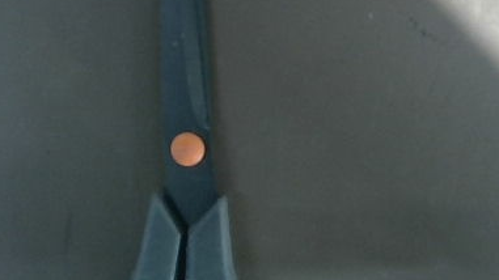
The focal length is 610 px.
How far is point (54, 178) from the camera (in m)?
0.17
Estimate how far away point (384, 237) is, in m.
0.17
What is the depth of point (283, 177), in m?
0.17
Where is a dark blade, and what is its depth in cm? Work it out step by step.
Position in the image: (184, 47)
Edge pixels: (161, 45), (207, 42)
Apparent span = √((207 - 161)² + (45 - 42)²) = 46 px
Real span ≈ 1.2 cm
Depth = focal length × real span / apparent span = 610 × 1.2 / 46 = 15.9 cm
